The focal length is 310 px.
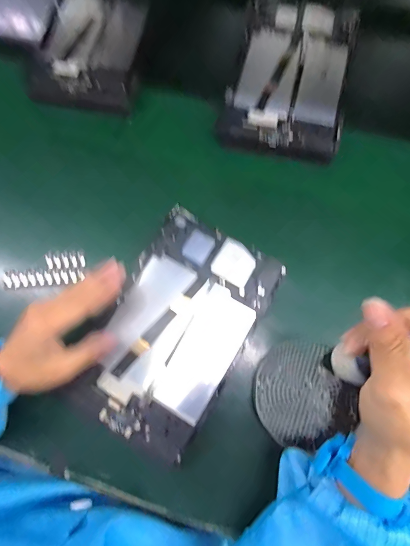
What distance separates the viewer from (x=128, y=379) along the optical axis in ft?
1.053

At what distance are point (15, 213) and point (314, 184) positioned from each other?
0.927 meters

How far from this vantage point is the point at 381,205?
46.5cm

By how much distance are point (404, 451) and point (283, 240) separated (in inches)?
14.45

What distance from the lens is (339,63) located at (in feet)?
1.416

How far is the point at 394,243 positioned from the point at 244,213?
223 millimetres

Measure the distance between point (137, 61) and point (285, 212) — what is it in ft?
1.011

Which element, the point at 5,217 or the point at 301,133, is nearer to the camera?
the point at 301,133

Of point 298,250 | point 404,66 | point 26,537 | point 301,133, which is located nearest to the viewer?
point 26,537

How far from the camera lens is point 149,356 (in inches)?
12.96

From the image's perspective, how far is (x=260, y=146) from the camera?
1.359ft

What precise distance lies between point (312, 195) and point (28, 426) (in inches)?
19.38

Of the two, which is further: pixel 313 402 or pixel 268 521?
pixel 313 402

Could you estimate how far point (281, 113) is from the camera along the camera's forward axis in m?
0.414

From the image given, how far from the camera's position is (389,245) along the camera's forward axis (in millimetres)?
466

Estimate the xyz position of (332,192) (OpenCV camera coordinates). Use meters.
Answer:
(0.190, -0.119, 0.480)

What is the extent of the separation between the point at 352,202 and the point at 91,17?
46.0 centimetres

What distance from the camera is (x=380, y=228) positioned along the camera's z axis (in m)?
0.470

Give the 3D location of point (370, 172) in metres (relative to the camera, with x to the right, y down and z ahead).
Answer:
(0.234, -0.141, 0.459)

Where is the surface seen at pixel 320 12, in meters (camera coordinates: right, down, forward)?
(0.158, -0.355, 0.455)

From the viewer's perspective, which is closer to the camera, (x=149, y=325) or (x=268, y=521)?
(x=268, y=521)

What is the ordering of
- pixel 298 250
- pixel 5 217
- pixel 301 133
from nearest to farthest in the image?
pixel 301 133 → pixel 298 250 → pixel 5 217

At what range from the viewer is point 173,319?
34.3 centimetres
